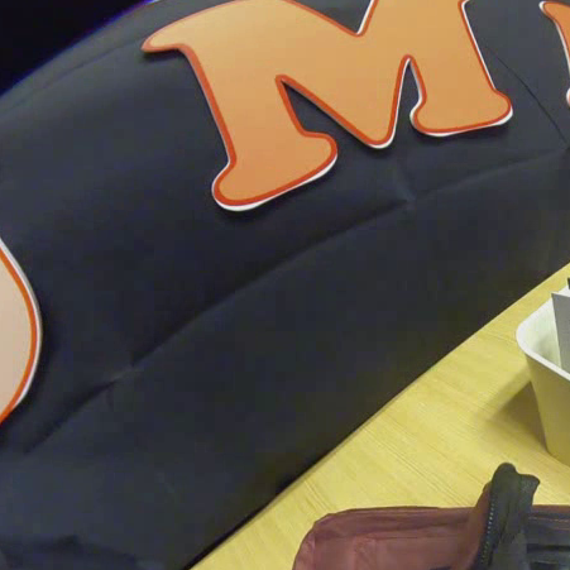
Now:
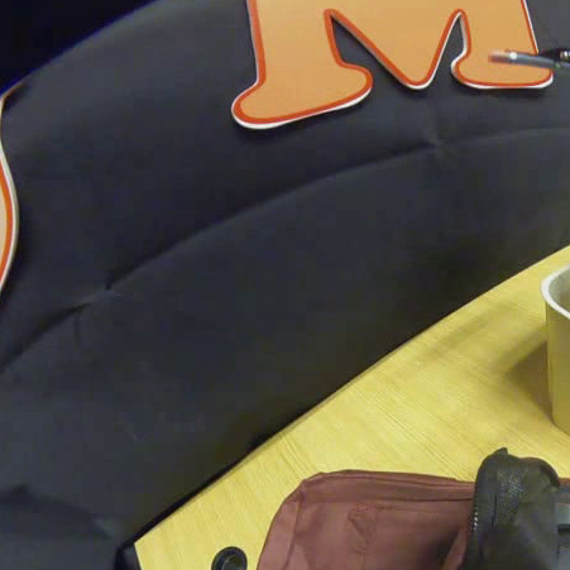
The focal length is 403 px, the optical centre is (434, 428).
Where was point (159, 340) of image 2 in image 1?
[184, 406]
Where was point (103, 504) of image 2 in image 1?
[146, 549]
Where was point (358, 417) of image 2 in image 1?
[370, 458]
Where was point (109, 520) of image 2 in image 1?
[152, 562]
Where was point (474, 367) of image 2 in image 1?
[473, 403]
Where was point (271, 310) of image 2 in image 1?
[280, 371]
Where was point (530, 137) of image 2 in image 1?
[499, 176]
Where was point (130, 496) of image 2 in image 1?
[171, 541]
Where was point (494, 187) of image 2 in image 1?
[472, 231]
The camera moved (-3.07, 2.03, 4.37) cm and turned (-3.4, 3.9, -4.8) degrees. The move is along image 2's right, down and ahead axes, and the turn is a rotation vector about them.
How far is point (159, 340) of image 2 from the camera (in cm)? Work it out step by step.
Match in image 1: (184, 406)
Lens distortion: too large to triangulate
Depth by eye ~ 29.3 cm
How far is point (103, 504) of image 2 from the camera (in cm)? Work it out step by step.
Match in image 1: (146, 549)
Lens distortion: too large to triangulate
Depth by eye ~ 35.8 cm
